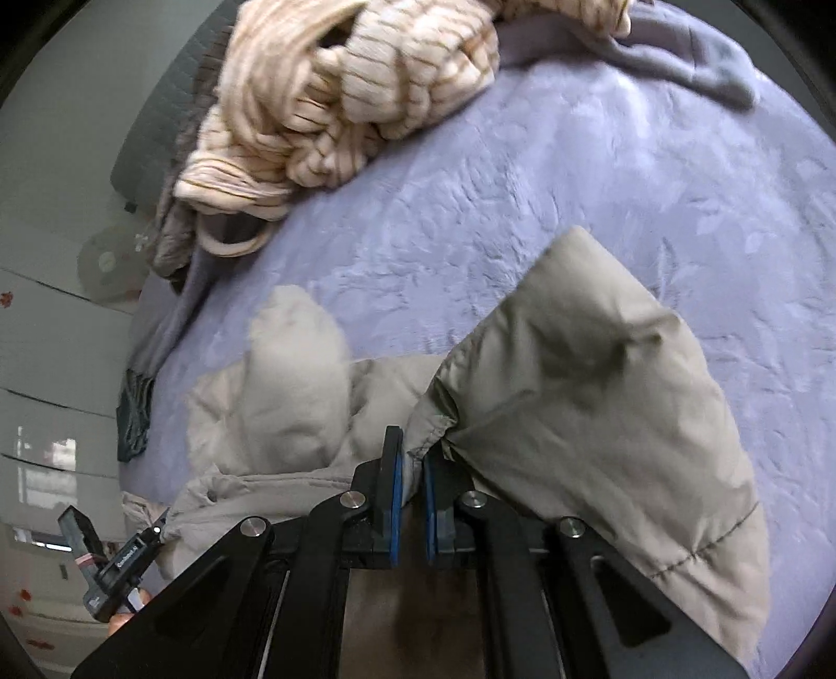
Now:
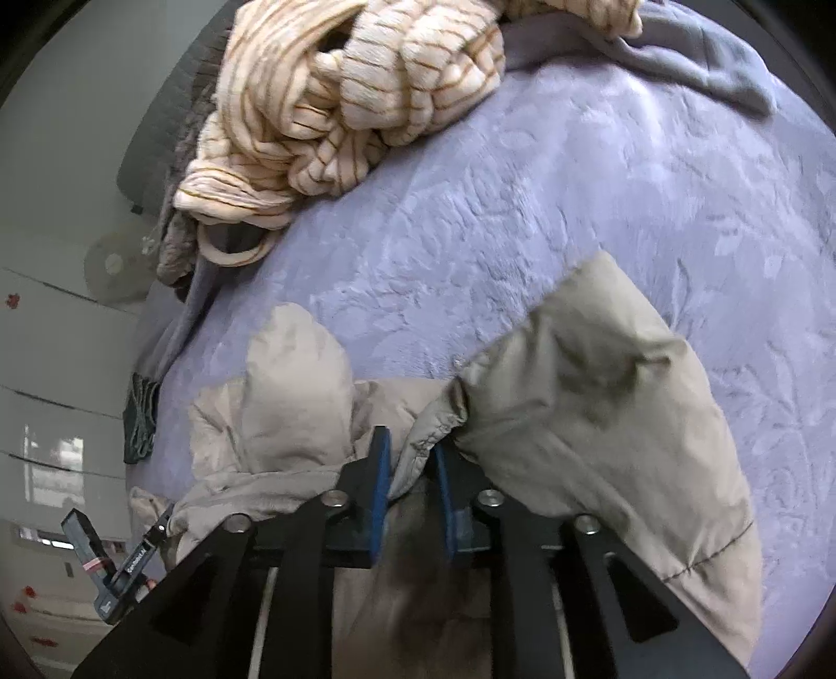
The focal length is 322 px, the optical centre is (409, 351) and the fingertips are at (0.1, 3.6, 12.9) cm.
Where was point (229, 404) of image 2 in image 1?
[227, 387]
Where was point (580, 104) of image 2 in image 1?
[570, 99]
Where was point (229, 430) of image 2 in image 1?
[227, 414]
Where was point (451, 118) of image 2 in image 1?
[447, 112]
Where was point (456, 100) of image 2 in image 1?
[453, 94]
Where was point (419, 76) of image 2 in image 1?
[417, 71]
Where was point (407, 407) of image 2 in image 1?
[405, 381]
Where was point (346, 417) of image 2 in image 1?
[348, 389]
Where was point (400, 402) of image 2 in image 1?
[398, 377]
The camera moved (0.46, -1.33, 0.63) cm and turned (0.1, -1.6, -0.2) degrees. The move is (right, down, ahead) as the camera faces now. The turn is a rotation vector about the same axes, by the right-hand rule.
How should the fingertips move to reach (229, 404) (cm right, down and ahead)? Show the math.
In image 1: (227, 387)
Lens distortion: large, but it has little effect on this depth
Corrected for the turn = (227, 387) rotated by (-0.1, 1.6, 0.2) degrees = (239, 386)
Parallax in y = 386 - 404 = -18 px
Pixels from centre = 386 - 351 = 35 px
Depth = (focal length × move down - pixels from centre × move ahead) / parallax = (322 × (-1.33) - 35 × 0.63) / (-18) = (-428.26 - 22.05) / (-18) = -450.31 / (-18) = 25.0 cm
Right of the camera ≈ -15.9 cm
Down from the camera ≈ 4.6 cm
Offset = (right, down, depth) - fingertips = (-15.9, 4.6, 25.0) - (0.1, 3.6, 12.9) = (-16.0, 1.0, 12.1) cm
Between the fingers? no
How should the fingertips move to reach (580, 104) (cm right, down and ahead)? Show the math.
In image 1: (570, 99)
Lens distortion: too large to triangulate
Depth by eye ≈ 14.6 cm
Right of the camera ≈ 11.6 cm
Down from the camera ≈ -16.8 cm
Offset = (right, down, depth) - fingertips = (11.6, -16.8, 14.6) - (0.1, 3.6, 12.9) = (11.5, -20.4, 1.7) cm
Between the fingers? no
